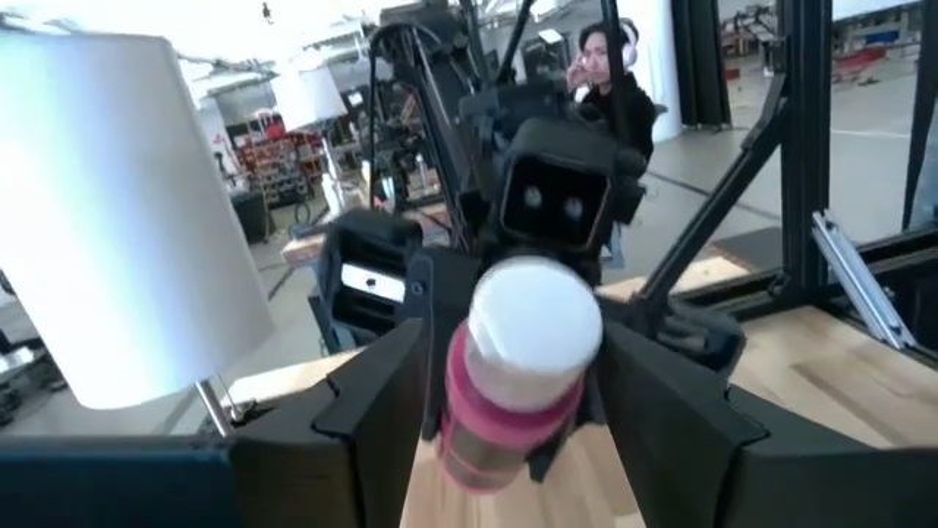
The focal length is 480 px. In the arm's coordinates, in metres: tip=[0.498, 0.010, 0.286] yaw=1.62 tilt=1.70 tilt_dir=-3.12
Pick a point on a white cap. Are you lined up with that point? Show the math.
White cap: pixel (535, 317)
Where the gripper would land if lowered straight down: (515, 350)
Error right in the picture: about 0.006 m
Error up in the picture: about -0.009 m, after correcting for the viewing angle (in raw pixels, the point is above the landing spot)
Picture right, in the arm's axes = (cos(yaw), sin(yaw)) = (cos(1.62), sin(1.62)) = (-0.049, 0.999)
Picture up, in the arm's axes = (-sin(yaw), cos(yaw)) = (-0.999, -0.049)
Move = error right * picture right + error up * picture up = 0.006 * (-0.049, 0.999) + (-0.009) * (-0.999, -0.049) = (0.009, 0.006) m
New position = tip + move = (0.498, 0.010) + (0.009, 0.006) = (0.507, 0.016) m
Distance to move = sqrt(0.009^2 + 0.006^2) = 0.011 m
Lined up (within 0.02 m)? 0.011 < 0.02, so yes
